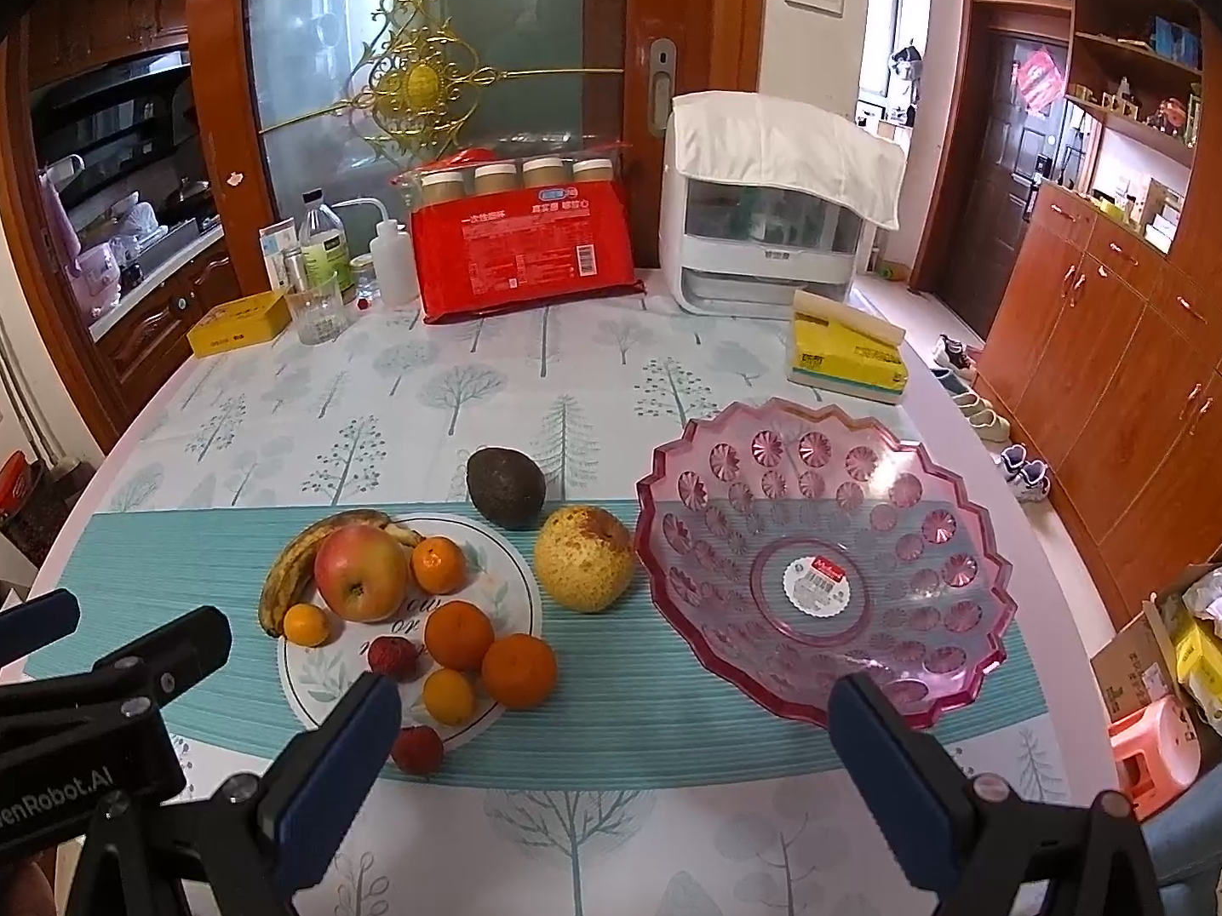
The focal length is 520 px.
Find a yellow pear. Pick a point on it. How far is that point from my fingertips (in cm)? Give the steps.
Where the fingertips would meet: pixel (617, 669), depth ≈ 12.9 cm
Yellow pear: pixel (584, 558), depth ≈ 31.9 cm
Forward = object depth − fingertip depth = 31.9 − 12.9 = 19.0 cm
Right of the fingertips ≈ -1.9 cm
Down from the fingertips ≈ -1.6 cm
Total distance = √(forward² + right² + down²) = √(19.0² + (-1.9)² + (-1.6)²) = 19.2 cm
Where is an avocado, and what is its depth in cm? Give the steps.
Position in the image: (506, 487)
Edges: (499, 527), (511, 448)
Span in pixels = √((511 − 499)² + (527 − 448)²) = 80 px
Physical span ≈ 6.1 cm
Depth = focal length × physical span / span in pixels = 520 × 6.1 / 80 = 39.6 cm
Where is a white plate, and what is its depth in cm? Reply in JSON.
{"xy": [324, 680], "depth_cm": 31.2}
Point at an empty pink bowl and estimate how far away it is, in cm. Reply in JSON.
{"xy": [826, 560], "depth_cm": 38.2}
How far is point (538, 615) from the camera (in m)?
0.355
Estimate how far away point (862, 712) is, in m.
0.095
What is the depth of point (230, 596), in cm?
35.0
